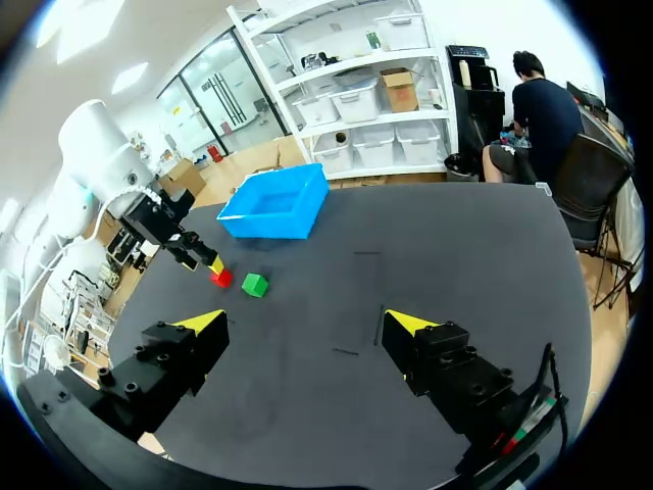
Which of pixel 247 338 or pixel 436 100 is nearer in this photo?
pixel 247 338

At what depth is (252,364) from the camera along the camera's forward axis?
27.9 cm

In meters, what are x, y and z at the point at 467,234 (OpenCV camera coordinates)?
(0.245, -0.007, 0.282)

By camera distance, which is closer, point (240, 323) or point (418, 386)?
point (418, 386)

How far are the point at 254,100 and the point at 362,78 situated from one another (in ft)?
8.364

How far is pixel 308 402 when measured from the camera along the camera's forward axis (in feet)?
0.705

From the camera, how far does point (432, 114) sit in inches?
39.73

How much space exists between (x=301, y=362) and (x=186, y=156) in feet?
16.049

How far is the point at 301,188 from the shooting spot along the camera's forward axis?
527 mm

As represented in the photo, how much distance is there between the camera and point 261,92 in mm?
2831

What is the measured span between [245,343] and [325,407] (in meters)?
0.168

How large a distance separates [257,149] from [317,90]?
6.450ft

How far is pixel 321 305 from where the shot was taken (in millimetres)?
309

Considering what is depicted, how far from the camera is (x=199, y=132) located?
352.5cm

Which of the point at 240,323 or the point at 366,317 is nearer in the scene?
the point at 366,317

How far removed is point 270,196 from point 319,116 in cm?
107.1

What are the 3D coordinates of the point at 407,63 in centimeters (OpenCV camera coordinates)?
(68.5, -128.7, 108.2)

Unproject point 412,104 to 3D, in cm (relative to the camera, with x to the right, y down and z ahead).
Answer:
(60.0, -81.9, 103.3)

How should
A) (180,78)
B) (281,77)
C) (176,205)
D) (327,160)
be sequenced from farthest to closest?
(180,78) → (281,77) → (327,160) → (176,205)

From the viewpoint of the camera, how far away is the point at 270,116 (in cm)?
314.5

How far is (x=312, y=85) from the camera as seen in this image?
151.6 centimetres

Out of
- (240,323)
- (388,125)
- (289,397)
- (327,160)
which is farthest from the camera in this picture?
(327,160)

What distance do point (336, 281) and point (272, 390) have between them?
19.2cm
